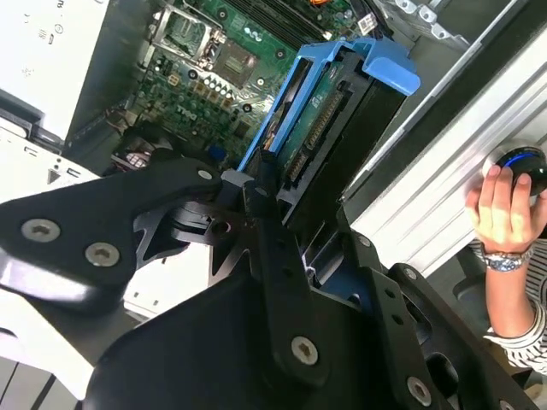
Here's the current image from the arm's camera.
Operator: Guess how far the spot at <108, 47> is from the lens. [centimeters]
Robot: Estimated at 28.0cm.
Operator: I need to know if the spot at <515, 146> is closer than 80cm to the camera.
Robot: Yes
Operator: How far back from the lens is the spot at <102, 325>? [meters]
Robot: Roughly 0.065m from the viewpoint.
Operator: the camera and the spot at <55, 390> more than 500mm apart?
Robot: Yes
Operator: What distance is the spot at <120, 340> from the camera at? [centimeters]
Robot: I'd say 5.8cm.
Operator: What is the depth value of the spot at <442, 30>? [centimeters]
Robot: Around 24.0cm.
